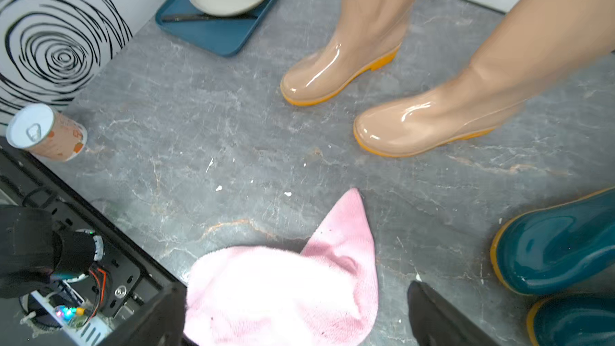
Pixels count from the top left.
For alignment with the orange sole @ (376,64), the direction of travel is right.
The orange sole @ (376,64) sits 17.0 inches from the camera.
The arm's lateral step to align the jaws with the pink cloth @ (282,309) is 1.0 inches left.
The TCP, moving up or down in the tool frame to center on the pink cloth @ (282,309), needs to go 8.5 inches down.
Looking down the gripper's axis, the fingertips are behind the pink cloth @ (282,309) by 5.3 inches.
